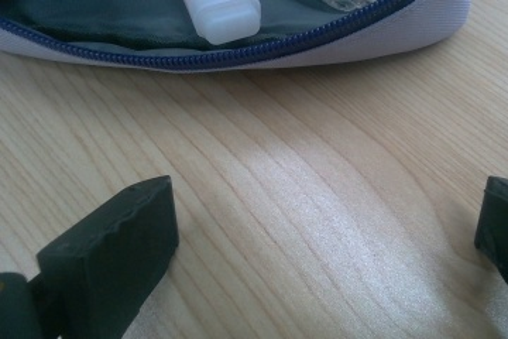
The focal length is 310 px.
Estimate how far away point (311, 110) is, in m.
0.12
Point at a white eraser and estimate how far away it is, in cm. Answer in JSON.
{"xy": [225, 19], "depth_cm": 10.5}
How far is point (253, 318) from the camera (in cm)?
8.6
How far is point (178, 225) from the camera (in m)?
0.10
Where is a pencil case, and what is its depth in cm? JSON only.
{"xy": [117, 33], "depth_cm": 12.2}
